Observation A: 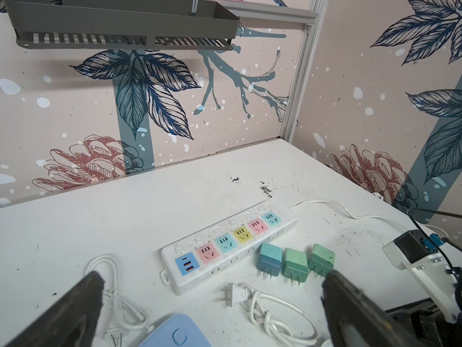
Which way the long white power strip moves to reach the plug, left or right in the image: right.
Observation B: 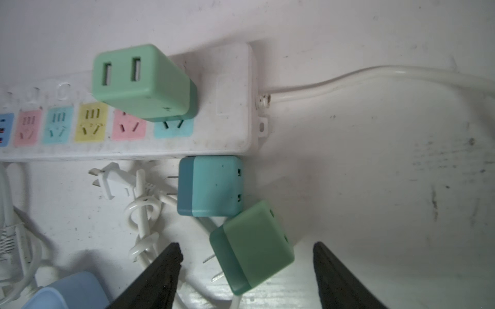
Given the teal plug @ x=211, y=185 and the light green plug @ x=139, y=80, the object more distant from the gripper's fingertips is the light green plug.
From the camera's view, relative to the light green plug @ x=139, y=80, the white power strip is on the right.
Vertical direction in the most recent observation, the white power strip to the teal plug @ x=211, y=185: down.
